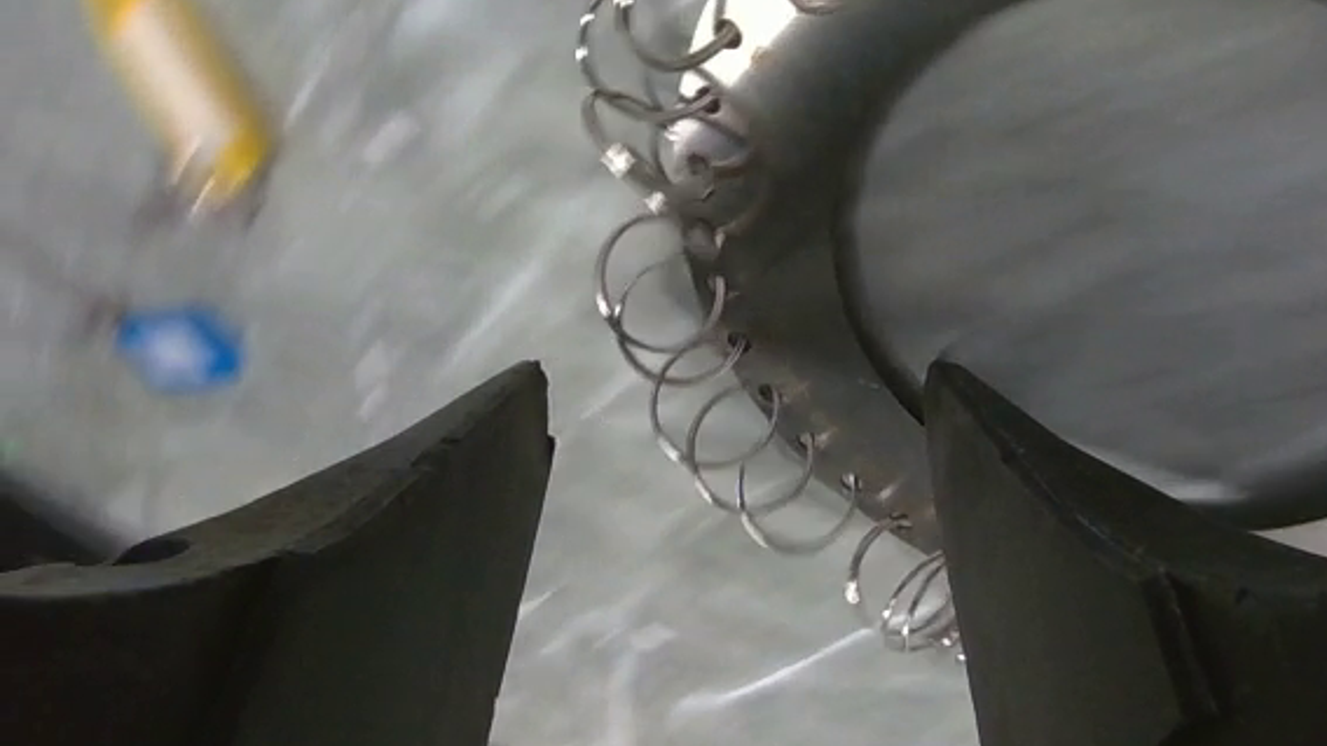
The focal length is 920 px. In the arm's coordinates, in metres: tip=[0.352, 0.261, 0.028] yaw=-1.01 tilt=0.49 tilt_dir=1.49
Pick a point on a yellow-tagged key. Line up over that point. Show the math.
Yellow-tagged key: pixel (183, 80)
Going straight down, the gripper lands at: (767, 334)
Offset right in the picture ≈ -0.122 m
Offset up in the picture ≈ 0.029 m
Picture right, in the arm's axes = (cos(yaw), sin(yaw)) = (cos(-1.01), sin(-1.01)) = (0.532, -0.847)
Picture up, in the arm's axes = (-sin(yaw), cos(yaw)) = (0.847, 0.532)
Move = offset right × picture right + offset up × picture up = -0.122 × (0.532, -0.847) + 0.029 × (0.847, 0.532) = (-0.040, 0.119) m
Goal = tip + move = (0.352, 0.261) + (-0.040, 0.119) = (0.312, 0.380) m
Length of the move = √((-0.040)² + 0.119²) = 0.126 m
Already lined up (within 0.02 m)? 0.126 ≥ 0.02, so no
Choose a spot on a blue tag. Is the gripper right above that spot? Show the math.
Blue tag: pixel (183, 349)
Going straight down, the gripper lands at: (767, 334)
Offset right in the picture ≈ -0.170 m
Offset up in the picture ≈ -0.056 m
Picture right, in the arm's axes = (cos(yaw), sin(yaw)) = (cos(-1.01), sin(-1.01)) = (0.532, -0.847)
Picture up, in the arm's axes = (-sin(yaw), cos(yaw)) = (0.847, 0.532)
Move = offset right × picture right + offset up × picture up = -0.170 × (0.532, -0.847) + (-0.056) × (0.847, 0.532) = (-0.138, 0.114) m
Goal = tip + move = (0.352, 0.261) + (-0.138, 0.114) = (0.214, 0.375) m
Length of the move = √((-0.138)² + 0.114²) = 0.179 m
Lined up (within 0.02 m)? 0.179 ≥ 0.02, so no
